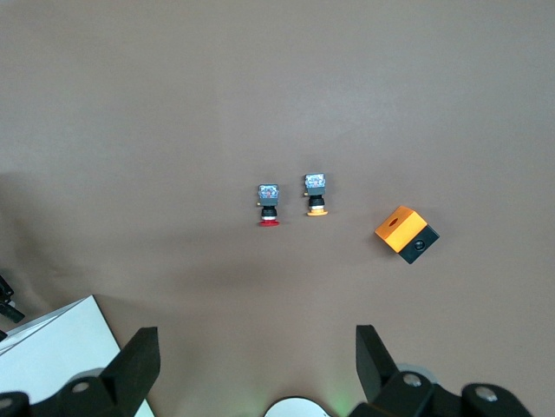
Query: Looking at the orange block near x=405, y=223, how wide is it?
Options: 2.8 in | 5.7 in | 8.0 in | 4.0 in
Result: 2.8 in
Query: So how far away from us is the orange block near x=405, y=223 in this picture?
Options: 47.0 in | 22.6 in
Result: 22.6 in
